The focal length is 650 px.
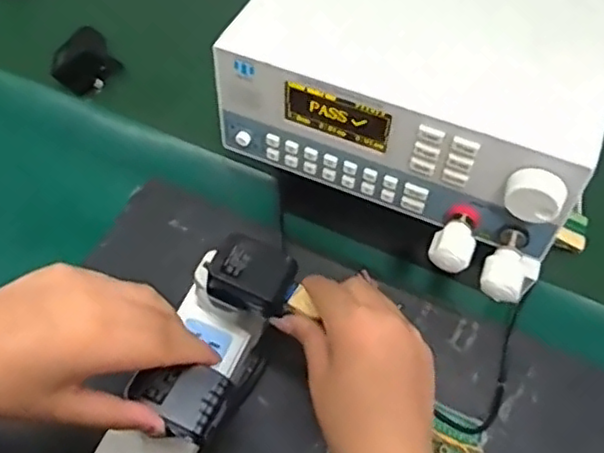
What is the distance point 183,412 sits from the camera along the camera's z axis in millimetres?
350

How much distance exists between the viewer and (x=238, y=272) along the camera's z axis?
0.40 meters

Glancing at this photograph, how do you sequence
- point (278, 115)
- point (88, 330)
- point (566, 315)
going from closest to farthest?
point (88, 330) → point (278, 115) → point (566, 315)

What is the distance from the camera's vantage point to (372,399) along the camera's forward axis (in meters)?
0.33

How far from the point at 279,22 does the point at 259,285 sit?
162 mm

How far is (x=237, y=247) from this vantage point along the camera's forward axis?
0.41 metres

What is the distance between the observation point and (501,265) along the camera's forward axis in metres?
0.35

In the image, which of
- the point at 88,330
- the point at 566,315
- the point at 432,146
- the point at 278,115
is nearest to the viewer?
the point at 88,330

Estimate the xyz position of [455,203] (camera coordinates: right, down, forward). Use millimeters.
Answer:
(89, -14, 375)

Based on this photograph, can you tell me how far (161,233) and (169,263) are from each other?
26 millimetres

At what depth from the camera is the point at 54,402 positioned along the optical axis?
319 millimetres

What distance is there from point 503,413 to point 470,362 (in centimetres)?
4.0

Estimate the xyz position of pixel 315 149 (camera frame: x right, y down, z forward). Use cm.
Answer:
(0.8, -4.8, 39.2)

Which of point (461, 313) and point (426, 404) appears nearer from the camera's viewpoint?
point (426, 404)

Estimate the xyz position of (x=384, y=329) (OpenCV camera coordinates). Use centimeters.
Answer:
(4.3, 5.2, 34.1)

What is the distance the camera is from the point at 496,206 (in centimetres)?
36.5

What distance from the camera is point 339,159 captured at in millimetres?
390

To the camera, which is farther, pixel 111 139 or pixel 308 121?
pixel 111 139

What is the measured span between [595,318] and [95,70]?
18.44 inches

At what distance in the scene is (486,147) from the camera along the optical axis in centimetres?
33.4

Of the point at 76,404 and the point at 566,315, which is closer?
the point at 76,404

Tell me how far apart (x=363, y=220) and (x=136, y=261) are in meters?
0.18

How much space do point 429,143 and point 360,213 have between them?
19.4cm
